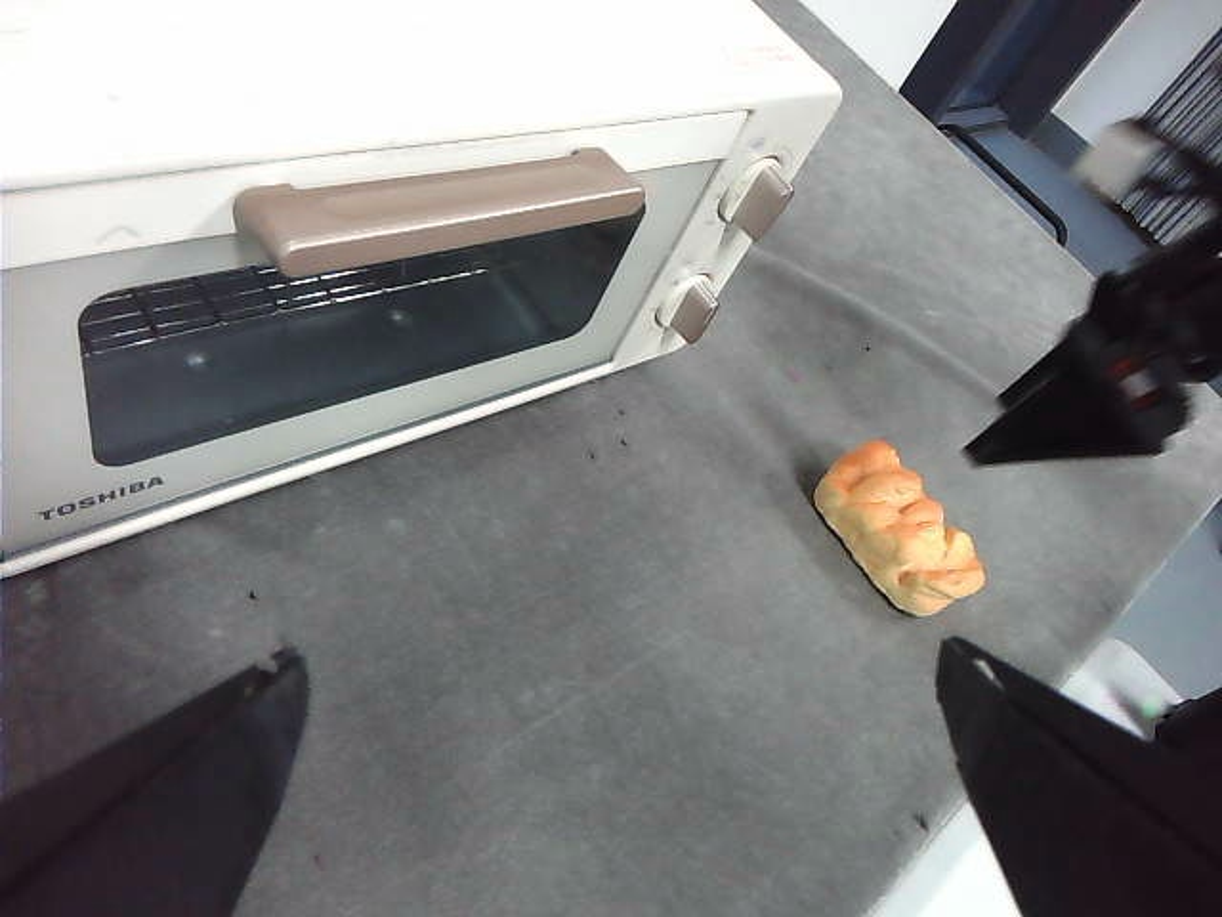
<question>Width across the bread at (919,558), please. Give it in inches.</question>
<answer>Maybe 2.3 in.</answer>
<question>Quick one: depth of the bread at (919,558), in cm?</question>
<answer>48.7 cm.</answer>
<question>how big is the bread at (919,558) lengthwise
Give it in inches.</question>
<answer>Around 4.1 in long.</answer>
